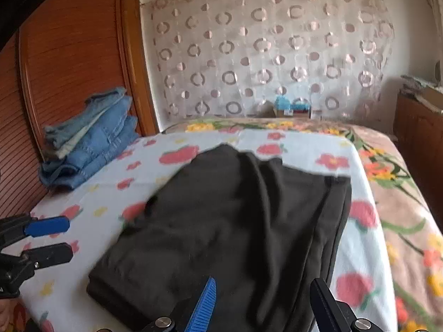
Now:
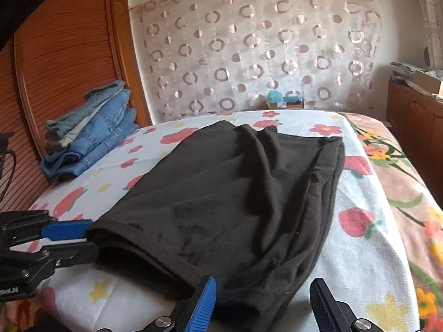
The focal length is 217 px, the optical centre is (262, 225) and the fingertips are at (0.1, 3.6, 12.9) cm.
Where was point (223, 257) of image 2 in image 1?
[217, 323]
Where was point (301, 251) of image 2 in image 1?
out of view
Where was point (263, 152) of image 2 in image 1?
[265, 193]
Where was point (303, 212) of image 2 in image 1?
[302, 282]
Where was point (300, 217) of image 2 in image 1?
[298, 289]
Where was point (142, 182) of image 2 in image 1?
[138, 216]
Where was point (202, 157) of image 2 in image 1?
[202, 189]
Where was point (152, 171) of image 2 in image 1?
[149, 202]
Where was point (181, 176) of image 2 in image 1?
[178, 210]
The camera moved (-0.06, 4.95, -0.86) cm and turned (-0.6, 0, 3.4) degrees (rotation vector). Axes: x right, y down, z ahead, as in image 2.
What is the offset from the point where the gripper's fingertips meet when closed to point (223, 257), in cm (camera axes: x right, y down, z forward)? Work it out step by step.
Same point in image 1: (217, 323)
Lens distortion: too large to triangulate
Depth by eye ≈ 14.7 cm
Right of the camera = (x − centre x) × depth ÷ focal length = (223 − 262) × 14.7 ÷ 217 = -2.6 cm
Down from the camera = (y − centre y) × depth ÷ focal length = (257 − 225) × 14.7 ÷ 217 = 2.2 cm
Offset = (right, down, depth) − fingertips = (-2.6, 2.2, 14.7) − (0.1, 3.6, 12.9) = (-2.7, -1.4, 1.8) cm
Would the fingertips close on that exact spot? no
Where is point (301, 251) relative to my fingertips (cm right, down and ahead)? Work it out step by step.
Same point in image 1: out of view, so can't triangulate
Depth by eye ≈ 14.0 cm
Right of the camera = (x − centre x) × depth ÷ focal length = (301 − 262) × 14.0 ÷ 217 = 2.5 cm
Down from the camera = (y − centre y) × depth ÷ focal length = (251 − 225) × 14.0 ÷ 217 = 1.7 cm
Offset = (right, down, depth) − fingertips = (2.5, 1.7, 14.0) − (0.1, 3.6, 12.9) = (2.4, -1.9, 1.1) cm
Would the fingertips close on that exact spot? no
